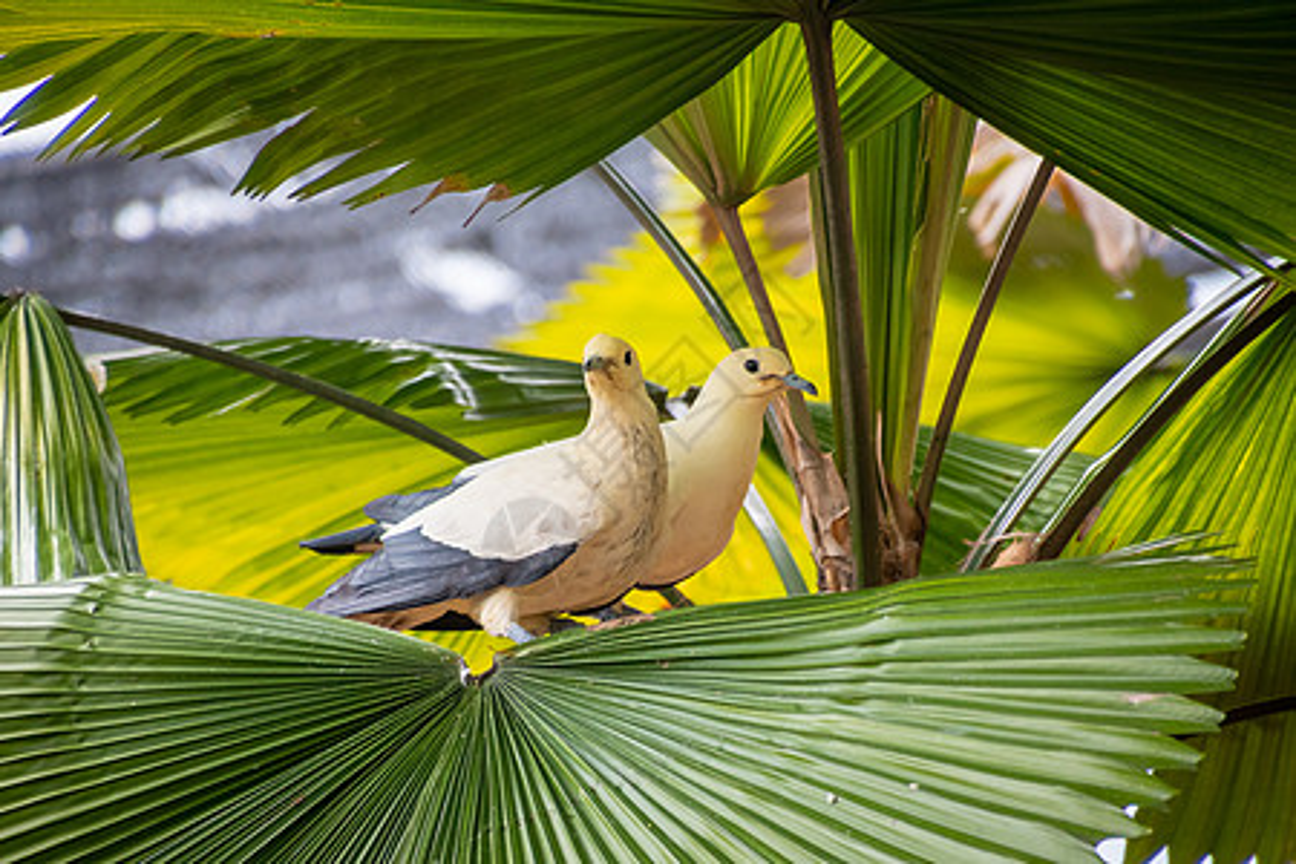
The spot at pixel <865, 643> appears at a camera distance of 143.8 centimetres.
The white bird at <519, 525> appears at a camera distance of 166.4 centimetres.
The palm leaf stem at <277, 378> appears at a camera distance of 208.1 centimetres.
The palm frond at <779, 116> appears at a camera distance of 218.6 centimetres.
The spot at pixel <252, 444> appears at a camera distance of 257.6 centimetres.
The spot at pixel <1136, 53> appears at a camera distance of 167.9 centimetres.
